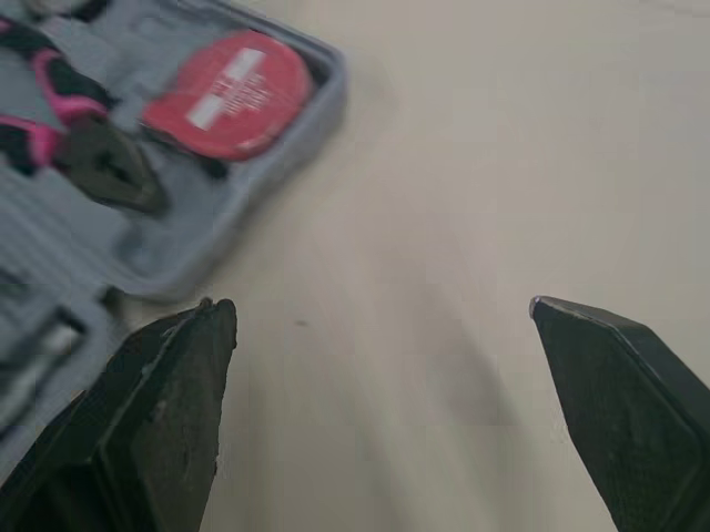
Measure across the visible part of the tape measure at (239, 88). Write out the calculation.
True size ≈ 5.9 cm
Opposite edges: (186, 149), (281, 43)
Size in pixels = √((281 - 186)² + (149 - 43)²) = 142 px
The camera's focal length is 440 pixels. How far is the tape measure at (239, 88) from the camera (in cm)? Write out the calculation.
Distance = focal length × true size / size in pixels = 440 × 5.9 / 142 = 18.3 cm
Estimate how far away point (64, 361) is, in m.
0.139
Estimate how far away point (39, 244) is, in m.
0.156
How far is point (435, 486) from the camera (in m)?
0.121
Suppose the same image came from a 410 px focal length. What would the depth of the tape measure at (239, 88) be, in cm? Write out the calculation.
Distance = focal length × true size / size in pixels = 410 × 5.9 / 142 = 17.0 cm
